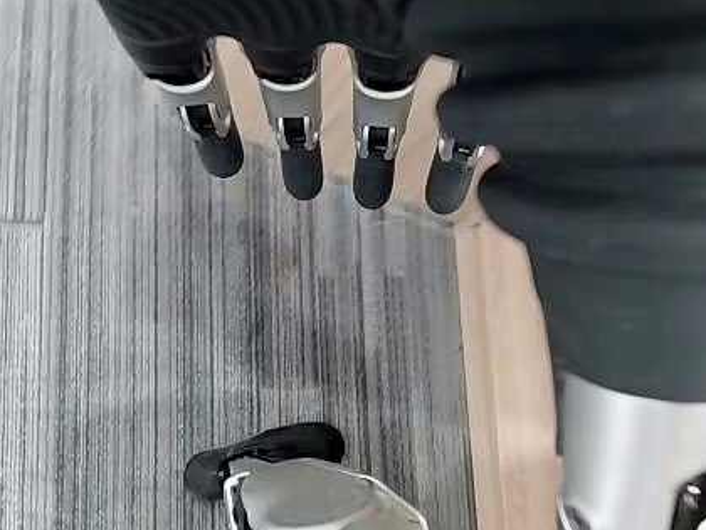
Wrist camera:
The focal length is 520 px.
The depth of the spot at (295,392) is 62.4 centimeters.
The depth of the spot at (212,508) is 56.8 centimeters.
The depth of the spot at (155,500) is 55.3 centimeters.
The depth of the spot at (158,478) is 55.9 centimeters.
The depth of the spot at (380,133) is 16.6 centimeters.
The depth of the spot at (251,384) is 61.1 centimeters.
